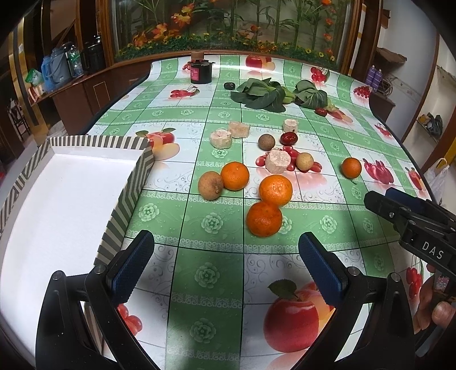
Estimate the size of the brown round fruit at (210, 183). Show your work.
True size ≈ 2.8 cm
Opposite edges: (210, 171), (210, 200)
Size in the image = 200 − 171 = 29 px
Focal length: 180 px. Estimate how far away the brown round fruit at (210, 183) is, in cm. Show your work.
Depth = focal length × true size ÷ size in the image = 180 × 2.8 ÷ 29 = 17.4 cm
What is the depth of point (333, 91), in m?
0.433
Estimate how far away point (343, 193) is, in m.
0.195
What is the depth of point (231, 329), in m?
0.102
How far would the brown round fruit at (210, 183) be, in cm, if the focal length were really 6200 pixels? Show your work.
Depth = focal length × true size ÷ size in the image = 6200 × 2.8 ÷ 29 = 598.6 cm
